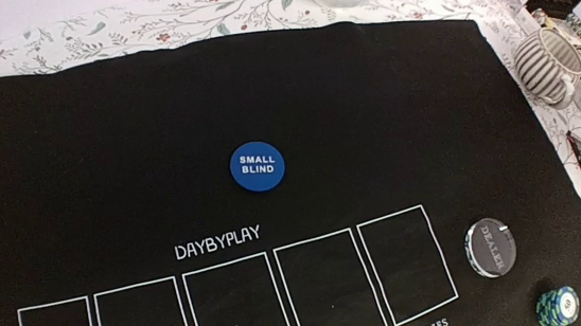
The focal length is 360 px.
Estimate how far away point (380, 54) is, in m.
0.41
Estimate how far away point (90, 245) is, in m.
0.27
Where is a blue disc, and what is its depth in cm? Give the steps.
Position in the image: (258, 163)
Opposite edges: (230, 166), (284, 166)
Size in the image = 284 - 230 = 54 px
True size ≈ 4.8 cm
Depth = focal length × true size / size in the image = 360 × 4.8 / 54 = 32.0 cm
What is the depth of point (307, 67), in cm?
38.2
